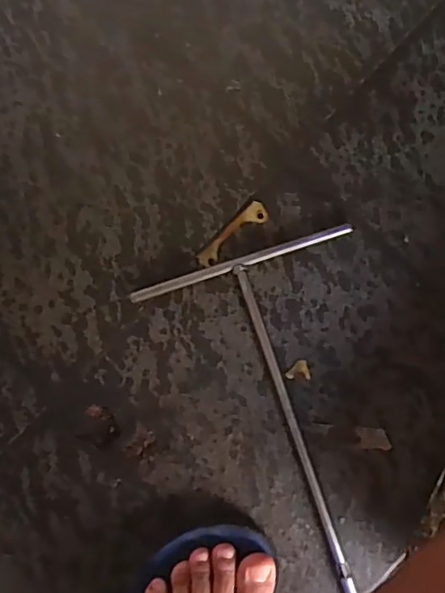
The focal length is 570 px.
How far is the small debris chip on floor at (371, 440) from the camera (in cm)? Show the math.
Edges: (355, 427), (391, 449)
Real size ≈ 3.4 cm
Apparent size = √((391 - 355)² + (449 - 427)²) = 42 px
Distance = focal length · real size / apparent size = 570 · 3.4 / 42 = 46.1 cm
